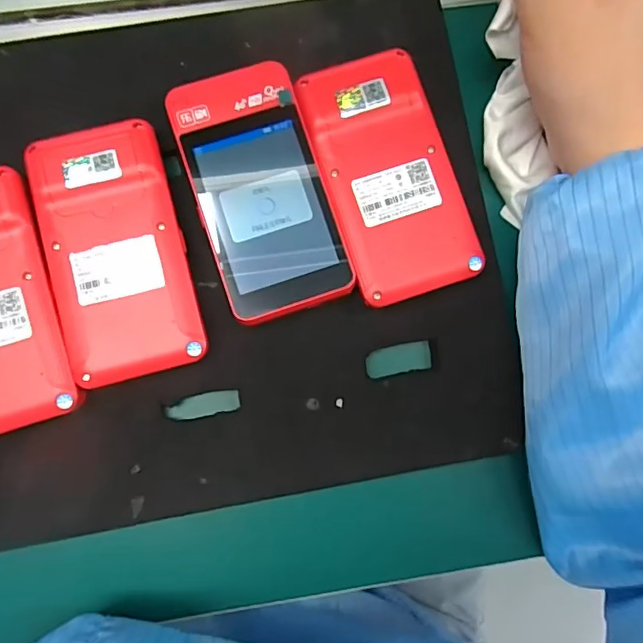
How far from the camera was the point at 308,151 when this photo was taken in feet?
0.820

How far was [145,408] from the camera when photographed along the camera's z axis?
0.253m

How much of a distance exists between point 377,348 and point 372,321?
1.4 centimetres

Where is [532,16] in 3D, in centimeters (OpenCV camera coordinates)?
(9.2, -13.3, 22.8)

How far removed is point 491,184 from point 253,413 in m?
0.170

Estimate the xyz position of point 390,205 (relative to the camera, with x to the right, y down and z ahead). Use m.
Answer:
(0.033, -0.055, 0.250)

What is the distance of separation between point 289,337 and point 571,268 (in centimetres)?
12.9

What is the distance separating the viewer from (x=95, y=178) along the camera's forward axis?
244 mm

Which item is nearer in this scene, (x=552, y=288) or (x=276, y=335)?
(x=552, y=288)

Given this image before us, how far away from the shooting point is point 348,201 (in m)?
0.249

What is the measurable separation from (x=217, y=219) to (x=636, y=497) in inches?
8.69

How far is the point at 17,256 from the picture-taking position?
24.3 cm

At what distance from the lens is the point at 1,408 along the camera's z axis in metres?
0.237

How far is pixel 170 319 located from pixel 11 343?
7.2 cm

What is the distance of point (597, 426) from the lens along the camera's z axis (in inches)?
8.92

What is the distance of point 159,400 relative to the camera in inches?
10.03

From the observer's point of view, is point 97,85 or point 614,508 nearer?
point 614,508

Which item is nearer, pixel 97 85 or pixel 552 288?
pixel 552 288

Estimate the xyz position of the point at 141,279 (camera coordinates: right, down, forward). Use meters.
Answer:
(-0.083, -0.020, 0.243)

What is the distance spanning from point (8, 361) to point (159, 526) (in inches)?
4.11

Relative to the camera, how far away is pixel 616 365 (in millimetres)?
216
